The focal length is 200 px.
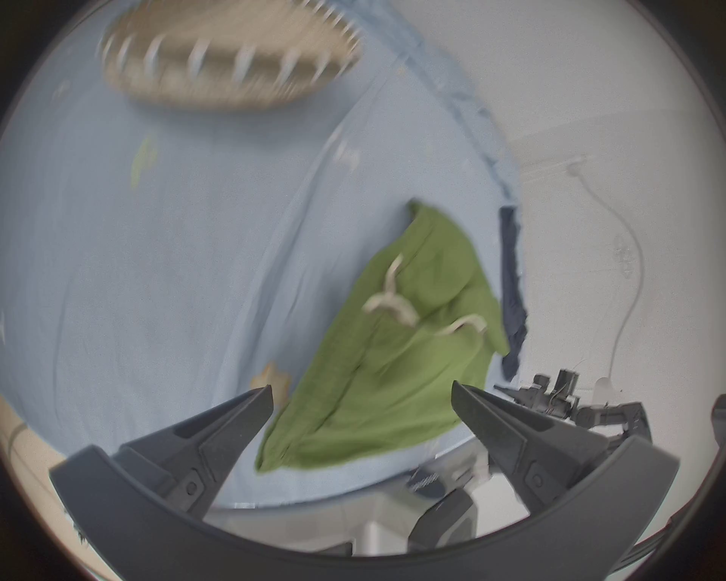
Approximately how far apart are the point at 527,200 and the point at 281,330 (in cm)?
148.1

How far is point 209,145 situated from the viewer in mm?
114

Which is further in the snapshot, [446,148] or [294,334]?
[446,148]

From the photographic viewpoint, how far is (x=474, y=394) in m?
0.076

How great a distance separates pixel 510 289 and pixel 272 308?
73.5 cm

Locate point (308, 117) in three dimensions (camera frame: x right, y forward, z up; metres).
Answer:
(-0.060, 0.169, 0.193)

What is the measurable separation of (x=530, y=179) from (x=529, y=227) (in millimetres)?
386

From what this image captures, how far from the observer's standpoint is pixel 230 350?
12.9 centimetres

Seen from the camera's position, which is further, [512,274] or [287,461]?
[512,274]

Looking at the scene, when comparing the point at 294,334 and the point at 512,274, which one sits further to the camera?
the point at 512,274

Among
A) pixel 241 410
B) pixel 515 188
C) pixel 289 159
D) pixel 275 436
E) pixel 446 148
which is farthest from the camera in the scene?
pixel 515 188

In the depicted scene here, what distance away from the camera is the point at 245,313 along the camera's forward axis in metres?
0.139

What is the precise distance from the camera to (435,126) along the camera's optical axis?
0.352 metres

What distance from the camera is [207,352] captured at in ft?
0.390

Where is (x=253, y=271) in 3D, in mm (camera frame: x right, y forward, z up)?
(-87, 144, 16)

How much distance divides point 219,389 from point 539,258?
128.8 centimetres

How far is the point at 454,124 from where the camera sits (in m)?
0.437

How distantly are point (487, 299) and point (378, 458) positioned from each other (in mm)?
317

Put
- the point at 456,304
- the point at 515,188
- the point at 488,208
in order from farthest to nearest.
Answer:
the point at 515,188 > the point at 488,208 > the point at 456,304

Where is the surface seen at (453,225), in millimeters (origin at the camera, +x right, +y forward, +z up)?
(130, 261, 95)

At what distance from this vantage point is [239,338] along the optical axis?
13.4 centimetres

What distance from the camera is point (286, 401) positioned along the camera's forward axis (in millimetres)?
153

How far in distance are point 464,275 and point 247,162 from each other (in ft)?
0.960
